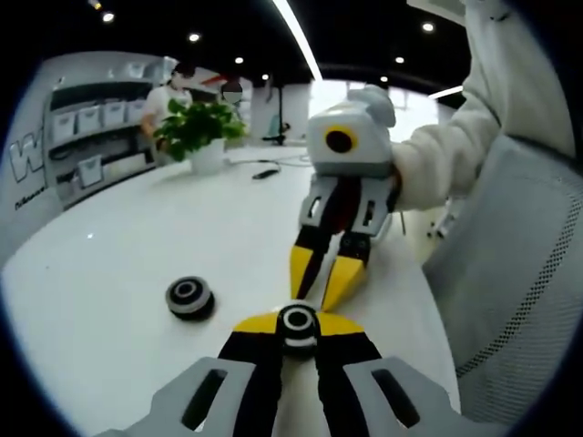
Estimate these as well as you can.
Along the camera's viewing axis, pixel (334, 115) is 13.5cm out.
Depth-wise, of the green potted plant @ (202, 128) and pixel (419, 312), the nearer is pixel (419, 312).
From the lens, pixel (233, 119) is about 61.4cm away.
From the lens, pixel (221, 96) is about 280.5cm away.
Of the two, pixel (156, 217) and pixel (432, 105), the farther is pixel (432, 105).
Looking through the camera, pixel (273, 243) is about 24.2cm away.
The Euclidean distance from pixel (334, 115) to the green potted plant @ (202, 128) measures 59.8cm.
The estimated distance from pixel (432, 105) to pixel (273, 243) is 611.7cm.
